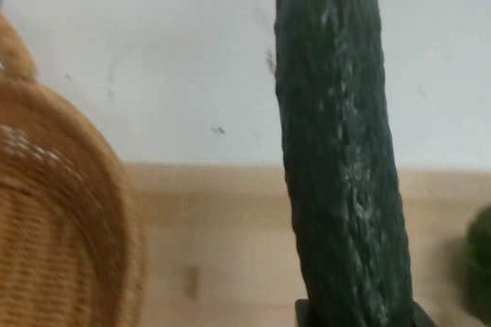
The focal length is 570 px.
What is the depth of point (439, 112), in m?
0.377
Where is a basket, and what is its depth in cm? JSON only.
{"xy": [51, 240], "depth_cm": 35.9}
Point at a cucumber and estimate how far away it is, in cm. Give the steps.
Pixel: (341, 173)
Edges: (292, 216), (401, 202)
Size in pixels = √((401 − 292)² + (216 − 202)²) = 110 px
Real size ≈ 2.9 cm
Distance = focal length × real size / size in pixels = 570 × 2.9 / 110 = 15.0 cm
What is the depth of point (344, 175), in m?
0.141
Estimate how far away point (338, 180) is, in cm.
14.1
